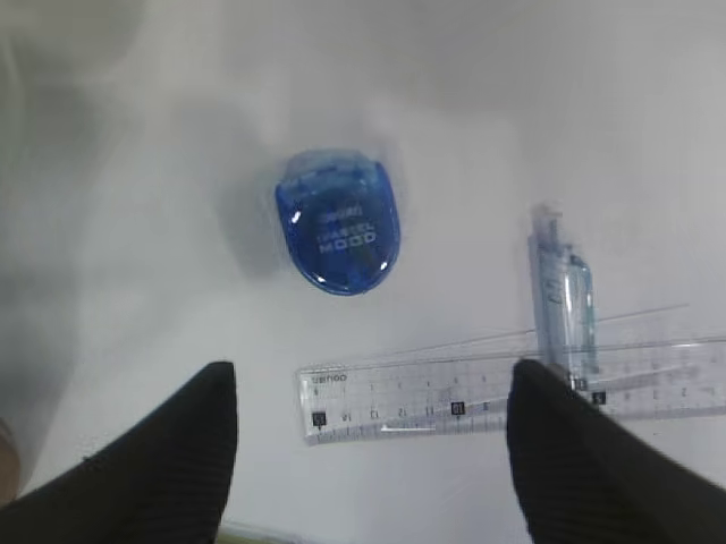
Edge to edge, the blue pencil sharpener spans 35 mm.
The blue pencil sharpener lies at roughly 167 mm from the camera.
